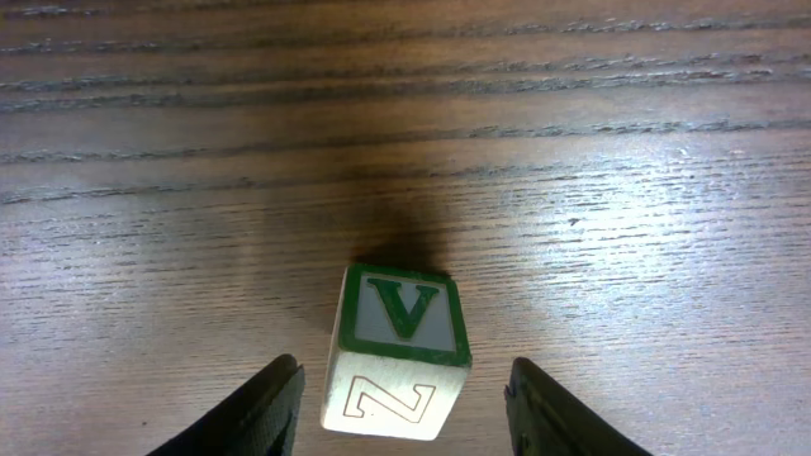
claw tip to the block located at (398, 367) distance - 0.008 metres
